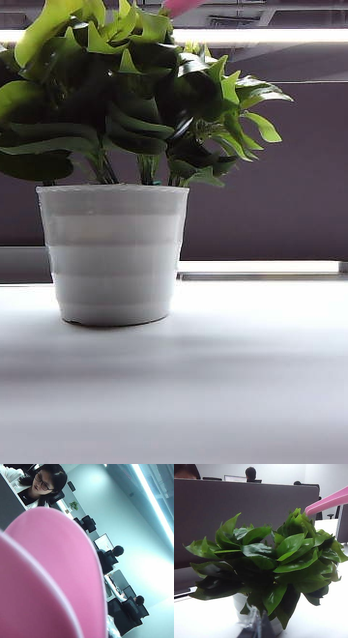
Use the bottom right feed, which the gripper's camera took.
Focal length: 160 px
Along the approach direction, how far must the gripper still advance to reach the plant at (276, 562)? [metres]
Approximately 0.145 metres.
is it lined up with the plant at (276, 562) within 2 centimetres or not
No.
